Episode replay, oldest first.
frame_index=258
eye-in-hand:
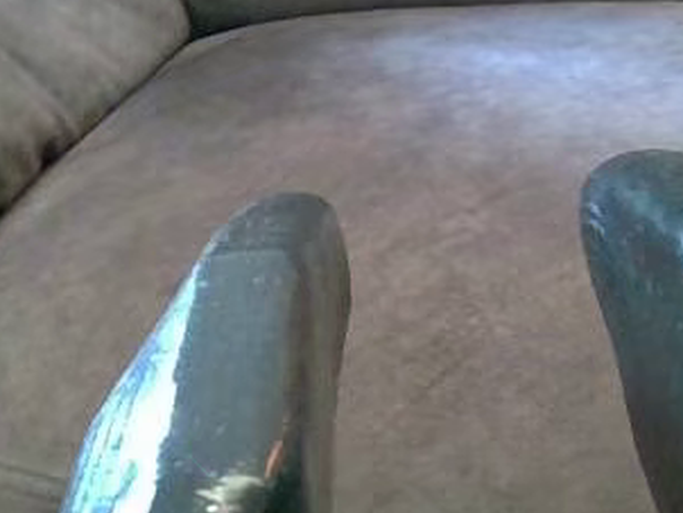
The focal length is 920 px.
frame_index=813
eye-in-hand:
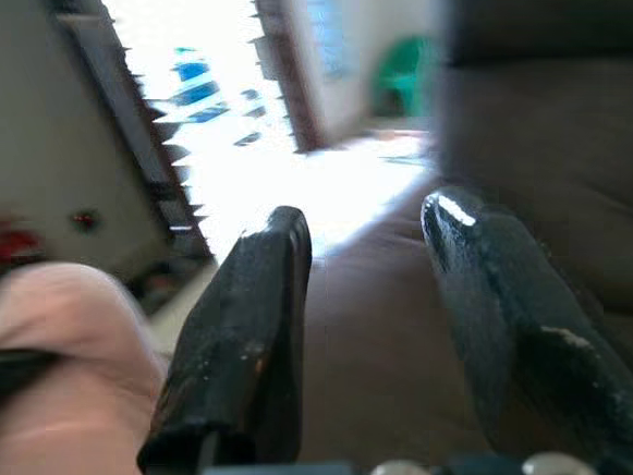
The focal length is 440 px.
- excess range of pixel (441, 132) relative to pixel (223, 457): 23.9 inches
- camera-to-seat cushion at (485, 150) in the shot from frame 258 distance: 15.8 inches
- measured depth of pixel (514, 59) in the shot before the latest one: 19.7 inches
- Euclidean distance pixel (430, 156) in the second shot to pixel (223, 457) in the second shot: 27.3 inches
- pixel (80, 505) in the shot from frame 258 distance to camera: 2.4 inches
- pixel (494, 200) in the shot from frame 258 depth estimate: 14.6 inches
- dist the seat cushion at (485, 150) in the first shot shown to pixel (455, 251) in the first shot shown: 2.8 inches
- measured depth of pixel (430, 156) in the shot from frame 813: 27.7 inches
